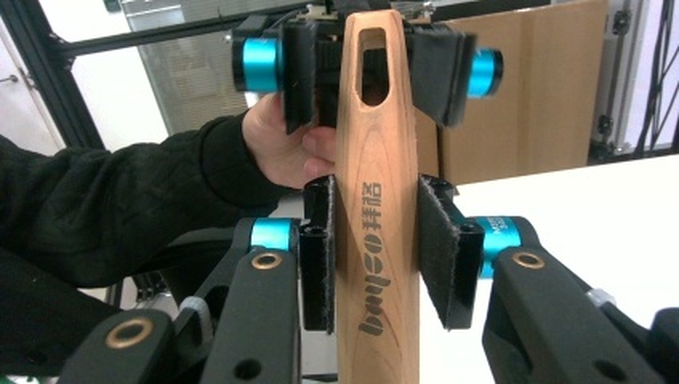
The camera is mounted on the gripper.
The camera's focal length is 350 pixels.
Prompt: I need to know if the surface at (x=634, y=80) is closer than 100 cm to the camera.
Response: nope

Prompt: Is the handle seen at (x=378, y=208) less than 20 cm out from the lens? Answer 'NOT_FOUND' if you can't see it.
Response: yep

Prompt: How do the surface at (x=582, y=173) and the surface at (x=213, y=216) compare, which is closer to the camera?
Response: surface at (x=213, y=216)

